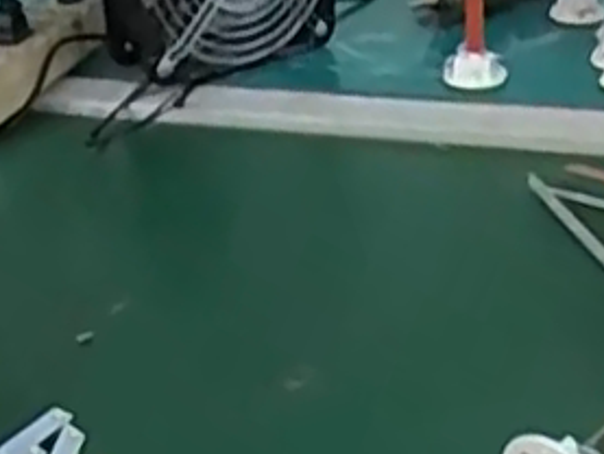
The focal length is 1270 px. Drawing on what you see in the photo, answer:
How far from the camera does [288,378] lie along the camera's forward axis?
0.550m

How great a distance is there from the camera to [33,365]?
0.559 meters

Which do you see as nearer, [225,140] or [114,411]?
[114,411]

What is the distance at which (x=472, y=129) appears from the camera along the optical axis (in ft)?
2.490

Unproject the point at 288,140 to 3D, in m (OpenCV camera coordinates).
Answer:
(-0.008, -0.053, 0.785)

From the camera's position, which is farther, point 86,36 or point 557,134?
point 86,36

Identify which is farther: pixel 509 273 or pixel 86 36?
pixel 86 36

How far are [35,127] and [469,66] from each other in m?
0.279

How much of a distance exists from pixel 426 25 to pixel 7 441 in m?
0.544

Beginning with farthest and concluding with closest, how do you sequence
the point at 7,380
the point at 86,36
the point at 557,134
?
1. the point at 86,36
2. the point at 557,134
3. the point at 7,380

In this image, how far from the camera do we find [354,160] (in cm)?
76.6

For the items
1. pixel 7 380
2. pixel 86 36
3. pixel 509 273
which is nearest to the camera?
pixel 7 380

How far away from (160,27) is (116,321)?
27.4 cm

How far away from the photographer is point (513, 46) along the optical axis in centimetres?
88.0

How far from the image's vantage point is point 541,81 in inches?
32.46

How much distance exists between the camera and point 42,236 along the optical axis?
743 millimetres

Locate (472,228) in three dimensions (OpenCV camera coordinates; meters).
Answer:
(0.094, 0.001, 0.702)

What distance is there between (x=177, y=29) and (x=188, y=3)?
1.8 cm

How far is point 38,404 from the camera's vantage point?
21.23 inches

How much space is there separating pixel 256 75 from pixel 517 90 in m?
0.182

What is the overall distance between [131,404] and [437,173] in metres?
0.270

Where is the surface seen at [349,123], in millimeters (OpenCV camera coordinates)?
(30, -64, 786)

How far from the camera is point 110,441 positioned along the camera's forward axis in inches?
20.47
